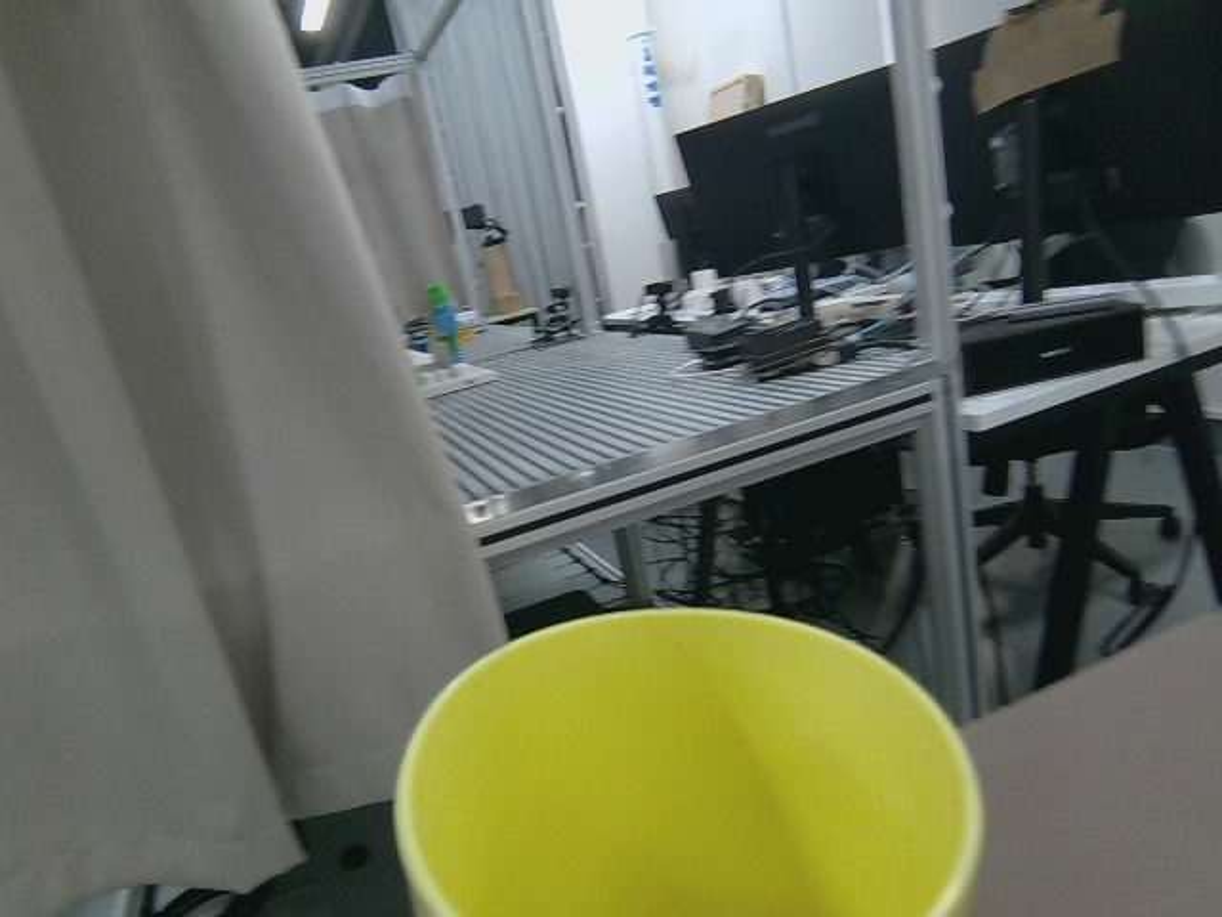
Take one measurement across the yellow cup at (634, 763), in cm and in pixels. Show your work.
Actual span ≈ 7.7 cm
Edges: (403, 763), (970, 763)
Span in the image = 970 - 403 = 567 px
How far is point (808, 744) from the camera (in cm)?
14.1
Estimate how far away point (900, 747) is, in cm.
12.9
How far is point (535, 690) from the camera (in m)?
0.142
